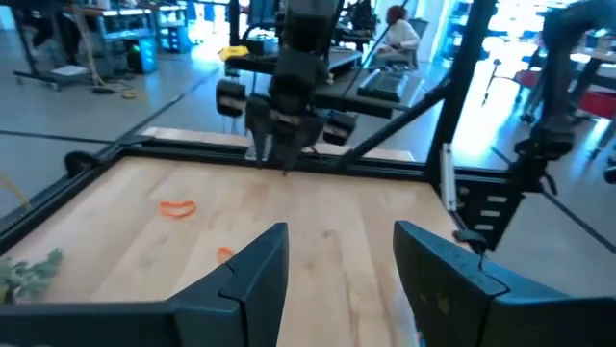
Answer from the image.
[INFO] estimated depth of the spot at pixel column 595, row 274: 1.73 meters
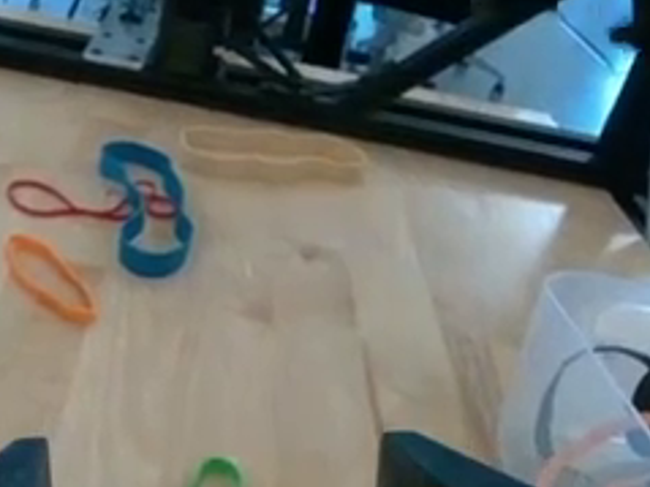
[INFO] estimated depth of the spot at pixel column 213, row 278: 0.49 meters
